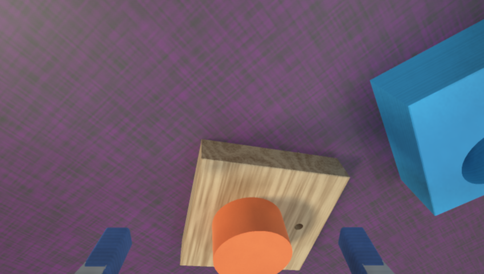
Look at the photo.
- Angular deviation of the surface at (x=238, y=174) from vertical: 90 degrees
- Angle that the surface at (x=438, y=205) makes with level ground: 0 degrees
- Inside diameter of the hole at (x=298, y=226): 6 mm
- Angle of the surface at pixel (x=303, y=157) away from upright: 0 degrees
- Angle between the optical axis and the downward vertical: 32 degrees
